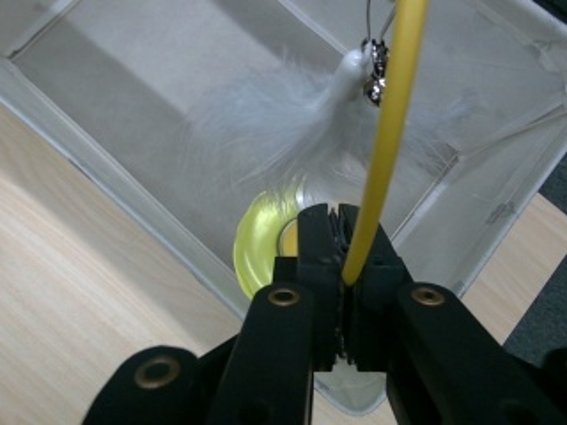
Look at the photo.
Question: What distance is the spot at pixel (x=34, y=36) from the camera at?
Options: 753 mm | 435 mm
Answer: 435 mm

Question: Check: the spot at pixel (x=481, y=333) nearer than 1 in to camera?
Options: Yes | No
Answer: No

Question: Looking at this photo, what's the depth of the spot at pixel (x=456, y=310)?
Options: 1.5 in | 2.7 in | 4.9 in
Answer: 2.7 in

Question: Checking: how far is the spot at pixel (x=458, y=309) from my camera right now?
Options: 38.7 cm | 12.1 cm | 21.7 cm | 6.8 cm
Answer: 6.8 cm

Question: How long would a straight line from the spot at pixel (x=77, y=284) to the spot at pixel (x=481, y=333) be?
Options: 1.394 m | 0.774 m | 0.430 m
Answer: 0.430 m

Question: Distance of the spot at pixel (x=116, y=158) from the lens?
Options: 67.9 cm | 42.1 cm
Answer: 42.1 cm

